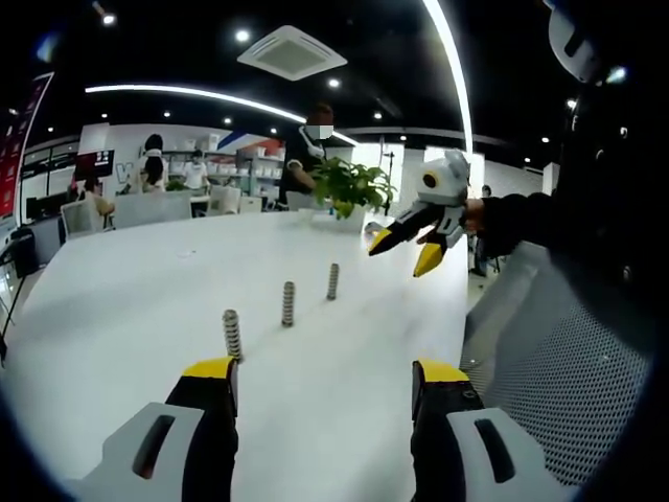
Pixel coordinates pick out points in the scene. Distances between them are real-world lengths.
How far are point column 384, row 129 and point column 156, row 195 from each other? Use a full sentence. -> The 3D distance between point column 384, row 129 and point column 156, row 195 comes to 458.5 cm.
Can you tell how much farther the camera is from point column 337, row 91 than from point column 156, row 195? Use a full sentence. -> Subtracting the depth of point column 156, row 195 from that of point column 337, row 91 gives 215.0 cm.
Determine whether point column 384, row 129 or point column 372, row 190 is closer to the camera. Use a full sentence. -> Of point column 384, row 129 and point column 372, row 190, nearest the camera position is point column 372, row 190.
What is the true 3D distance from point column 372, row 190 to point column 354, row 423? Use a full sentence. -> The 3D distance between point column 372, row 190 and point column 354, row 423 comes to 86.1 cm.
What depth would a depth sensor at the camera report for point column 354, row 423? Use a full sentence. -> In this image, the depth of point column 354, row 423 is roughly 14.3 cm.
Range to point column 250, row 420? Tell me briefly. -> The depth of point column 250, row 420 is 13.0 cm.
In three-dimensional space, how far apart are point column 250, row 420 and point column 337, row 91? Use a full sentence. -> Taking depth into account, point column 250, row 420 and point column 337, row 91 are 420.1 cm apart.
